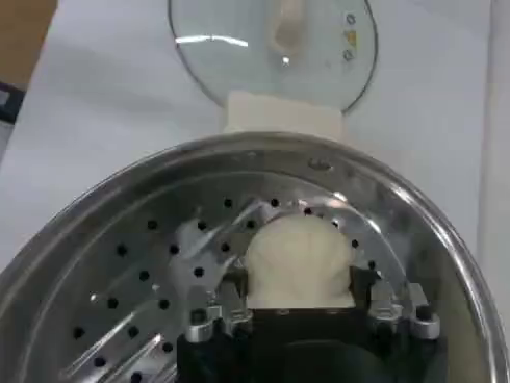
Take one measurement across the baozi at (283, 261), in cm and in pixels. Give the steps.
Actual span ≈ 5.9 cm
Edges: (245, 262), (352, 260)
Span in the image = sqrt((352 - 245)^2 + (262 - 260)^2) = 107 px
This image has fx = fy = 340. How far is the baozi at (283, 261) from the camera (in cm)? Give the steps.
Distance = focal length * actual span / span in the image = 340 * 5.9 / 107 = 18.7 cm
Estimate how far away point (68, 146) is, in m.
0.359
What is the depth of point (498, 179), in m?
0.495
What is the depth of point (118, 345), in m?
0.212
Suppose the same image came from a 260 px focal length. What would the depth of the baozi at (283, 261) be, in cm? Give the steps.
Distance = focal length * actual span / span in the image = 260 * 5.9 / 107 = 14.3 cm
